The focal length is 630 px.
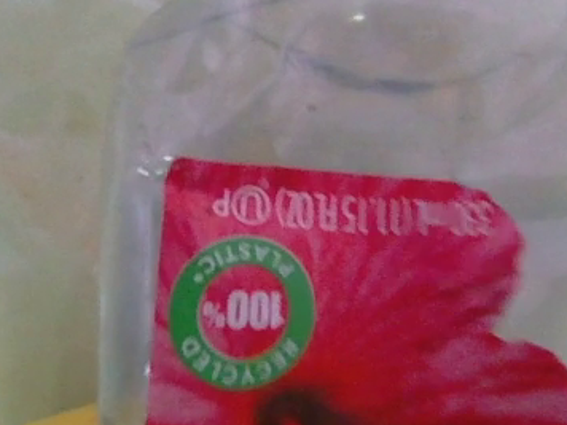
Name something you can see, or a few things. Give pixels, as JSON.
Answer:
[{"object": "clear flower-label bottle", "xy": [384, 282]}]

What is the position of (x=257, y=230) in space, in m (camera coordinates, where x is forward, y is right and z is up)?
(0.057, -0.002, -0.002)

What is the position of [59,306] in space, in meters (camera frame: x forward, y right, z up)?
(0.094, -0.032, -0.013)

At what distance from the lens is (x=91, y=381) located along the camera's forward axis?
96mm

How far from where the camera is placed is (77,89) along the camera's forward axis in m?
0.093

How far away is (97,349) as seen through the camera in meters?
0.096

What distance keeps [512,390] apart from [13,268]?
0.226ft

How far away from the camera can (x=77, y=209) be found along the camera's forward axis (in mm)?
94

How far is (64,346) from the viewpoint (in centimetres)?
9.4

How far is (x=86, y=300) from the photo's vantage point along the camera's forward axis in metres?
0.095

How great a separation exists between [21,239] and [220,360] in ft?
0.156

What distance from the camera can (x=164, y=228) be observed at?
5.7 cm

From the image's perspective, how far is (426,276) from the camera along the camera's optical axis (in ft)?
0.184
